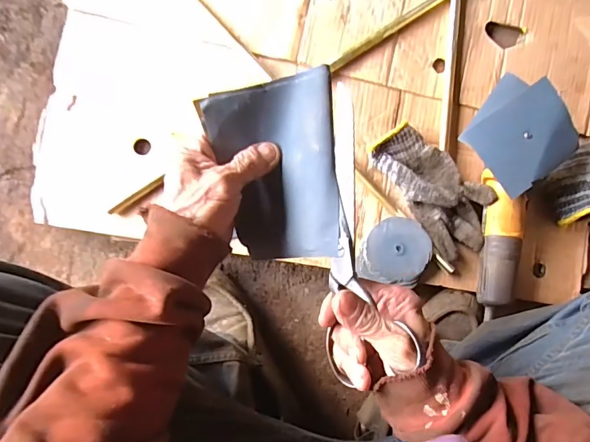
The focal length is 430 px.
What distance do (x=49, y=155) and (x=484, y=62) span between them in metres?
0.665

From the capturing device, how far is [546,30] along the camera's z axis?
66.5 centimetres

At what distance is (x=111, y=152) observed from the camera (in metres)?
0.707

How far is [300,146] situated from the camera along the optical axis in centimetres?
37.4

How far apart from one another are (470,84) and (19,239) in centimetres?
73.0

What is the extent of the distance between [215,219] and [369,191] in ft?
1.155

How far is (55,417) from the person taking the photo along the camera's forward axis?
29.0cm

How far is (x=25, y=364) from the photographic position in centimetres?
32.4

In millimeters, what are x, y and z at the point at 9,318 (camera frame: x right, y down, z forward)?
(-197, 72, 335)

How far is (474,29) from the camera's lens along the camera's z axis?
0.672 meters

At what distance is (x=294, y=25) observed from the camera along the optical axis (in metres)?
0.693

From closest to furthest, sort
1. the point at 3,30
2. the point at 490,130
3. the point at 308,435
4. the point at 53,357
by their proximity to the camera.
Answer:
the point at 53,357 → the point at 308,435 → the point at 490,130 → the point at 3,30

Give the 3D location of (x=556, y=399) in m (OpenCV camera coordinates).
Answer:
(0.233, 0.158, 0.334)

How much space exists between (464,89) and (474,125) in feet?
0.393

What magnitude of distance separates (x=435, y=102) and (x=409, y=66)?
69mm

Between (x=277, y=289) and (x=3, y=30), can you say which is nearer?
(x=277, y=289)

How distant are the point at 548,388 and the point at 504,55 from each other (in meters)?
0.529

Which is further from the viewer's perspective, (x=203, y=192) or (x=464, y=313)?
(x=464, y=313)

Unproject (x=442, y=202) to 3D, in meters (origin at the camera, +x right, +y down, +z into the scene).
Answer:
(0.219, -0.027, 0.605)

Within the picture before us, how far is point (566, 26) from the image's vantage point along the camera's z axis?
0.664 metres

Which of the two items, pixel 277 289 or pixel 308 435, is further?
pixel 277 289

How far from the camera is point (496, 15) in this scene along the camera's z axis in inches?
26.57

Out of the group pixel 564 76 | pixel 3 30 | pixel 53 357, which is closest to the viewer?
pixel 53 357
